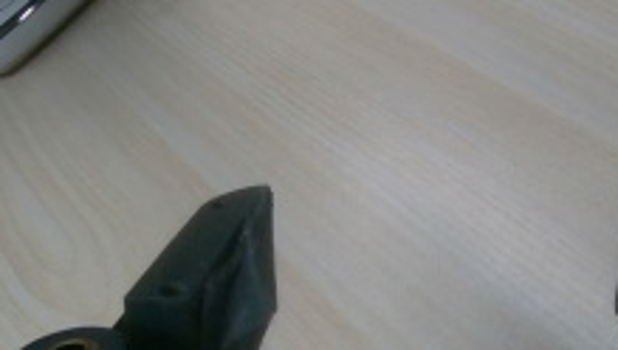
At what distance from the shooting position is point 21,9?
25.7 centimetres

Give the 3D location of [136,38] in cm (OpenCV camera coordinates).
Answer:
(-6.6, -5.4, 25.2)

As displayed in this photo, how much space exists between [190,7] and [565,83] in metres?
0.150

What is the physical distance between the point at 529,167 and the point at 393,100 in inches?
1.93

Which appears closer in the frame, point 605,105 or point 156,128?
point 605,105

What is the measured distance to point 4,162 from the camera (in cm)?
23.6

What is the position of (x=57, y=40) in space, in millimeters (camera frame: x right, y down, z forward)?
(-101, -55, 268)

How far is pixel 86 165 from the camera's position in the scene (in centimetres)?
22.0

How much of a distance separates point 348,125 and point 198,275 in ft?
0.399

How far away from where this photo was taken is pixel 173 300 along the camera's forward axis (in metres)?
0.070

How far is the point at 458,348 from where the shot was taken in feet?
0.466

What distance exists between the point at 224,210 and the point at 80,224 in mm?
126

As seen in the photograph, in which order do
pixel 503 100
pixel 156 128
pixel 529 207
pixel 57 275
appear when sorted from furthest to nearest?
pixel 156 128
pixel 57 275
pixel 503 100
pixel 529 207

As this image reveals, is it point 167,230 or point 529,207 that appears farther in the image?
point 167,230

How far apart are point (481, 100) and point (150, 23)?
140 millimetres

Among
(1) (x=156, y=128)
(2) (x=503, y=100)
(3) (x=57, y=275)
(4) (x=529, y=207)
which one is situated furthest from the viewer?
(1) (x=156, y=128)

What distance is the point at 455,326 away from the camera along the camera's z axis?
145 mm

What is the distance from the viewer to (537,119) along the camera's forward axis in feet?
0.554

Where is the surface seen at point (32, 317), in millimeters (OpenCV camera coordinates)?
(-80, 42, 191)

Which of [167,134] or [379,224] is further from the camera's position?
[167,134]

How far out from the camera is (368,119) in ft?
0.622

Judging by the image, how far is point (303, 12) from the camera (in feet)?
0.746

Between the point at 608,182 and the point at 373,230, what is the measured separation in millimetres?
63
